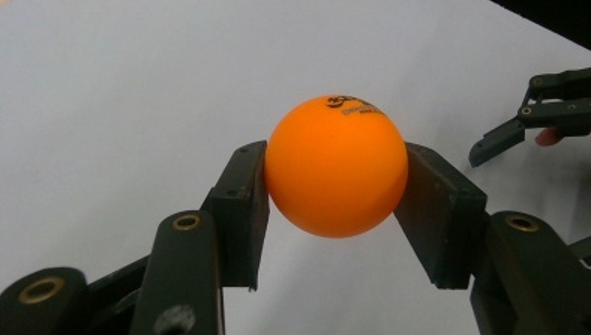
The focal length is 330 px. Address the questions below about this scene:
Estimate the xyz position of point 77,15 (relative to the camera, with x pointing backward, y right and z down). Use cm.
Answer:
(-25.8, -17.4, -12.1)

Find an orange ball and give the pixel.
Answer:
(336, 167)

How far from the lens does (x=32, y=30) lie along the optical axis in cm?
24.5

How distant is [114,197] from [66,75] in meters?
0.10

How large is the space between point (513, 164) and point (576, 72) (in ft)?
0.27

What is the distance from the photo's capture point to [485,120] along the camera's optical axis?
0.28 m

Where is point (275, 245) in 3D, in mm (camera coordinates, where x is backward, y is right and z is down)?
(-204, -13, 49)

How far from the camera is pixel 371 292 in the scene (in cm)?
20.1

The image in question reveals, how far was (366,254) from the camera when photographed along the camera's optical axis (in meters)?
0.21

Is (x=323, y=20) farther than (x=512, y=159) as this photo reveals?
Yes

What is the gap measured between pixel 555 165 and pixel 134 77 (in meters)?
0.34

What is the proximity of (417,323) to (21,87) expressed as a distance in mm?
304

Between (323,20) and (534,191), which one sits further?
(323,20)

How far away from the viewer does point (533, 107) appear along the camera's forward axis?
0.21 m

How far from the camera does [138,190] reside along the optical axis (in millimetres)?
206

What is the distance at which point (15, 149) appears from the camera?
0.672 ft

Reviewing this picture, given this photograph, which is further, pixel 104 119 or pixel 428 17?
pixel 428 17

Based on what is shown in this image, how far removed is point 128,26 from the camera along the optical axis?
0.858 ft
